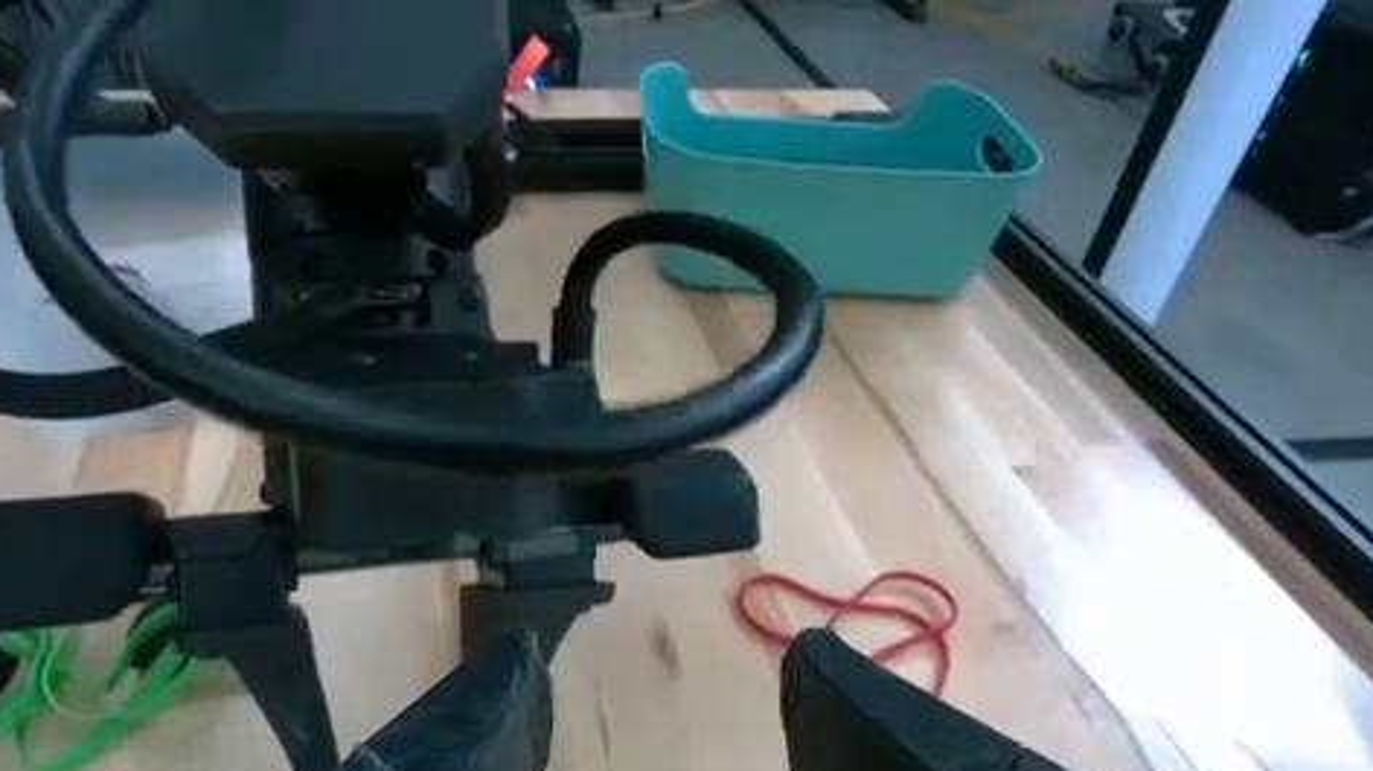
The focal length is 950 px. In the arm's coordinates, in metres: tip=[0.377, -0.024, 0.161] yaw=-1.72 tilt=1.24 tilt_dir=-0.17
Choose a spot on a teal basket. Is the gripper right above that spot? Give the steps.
Teal basket: pixel (830, 178)
Going straight down, the gripper lands: below the picture
Gap right in the picture ≈ 0.111 m
Gap up in the picture ≈ 0.386 m
Picture right, in the arm's axes = (cos(yaw), sin(yaw)) = (cos(-1.72), sin(-1.72)) = (-0.149, -0.989)
Picture up, in the arm's axes = (-sin(yaw), cos(yaw)) = (0.989, -0.149)
Move = gap right × picture right + gap up × picture up = 0.111 × (-0.149, -0.989) + 0.386 × (0.989, -0.149) = (0.365, -0.167) m
Target = tip + move = (0.377, -0.024) + (0.365, -0.167) = (0.742, -0.191) m
Length of the move = √(0.365² + (-0.167)²) = 0.401 m
Lined up (within 0.02 m)? 0.401 ≥ 0.02, so no
